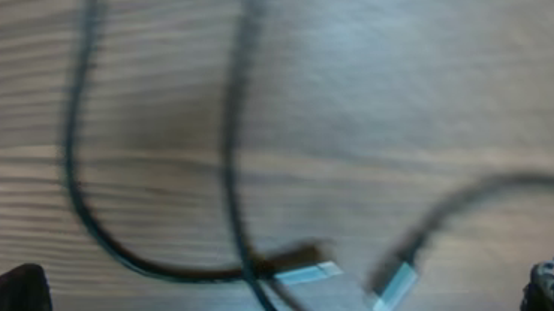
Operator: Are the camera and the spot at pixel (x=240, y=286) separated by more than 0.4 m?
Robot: nope
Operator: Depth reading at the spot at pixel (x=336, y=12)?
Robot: It's roughly 0.214 m from the lens.
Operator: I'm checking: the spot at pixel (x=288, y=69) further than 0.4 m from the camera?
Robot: nope
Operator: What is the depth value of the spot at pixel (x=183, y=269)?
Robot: Around 0.237 m.
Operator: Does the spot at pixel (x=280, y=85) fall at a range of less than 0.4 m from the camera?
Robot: yep
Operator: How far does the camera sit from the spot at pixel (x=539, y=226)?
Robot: Somewhere near 0.233 m.
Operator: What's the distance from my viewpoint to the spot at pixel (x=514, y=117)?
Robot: Depth: 0.222 m.
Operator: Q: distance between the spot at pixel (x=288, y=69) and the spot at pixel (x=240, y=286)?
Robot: Around 0.106 m.
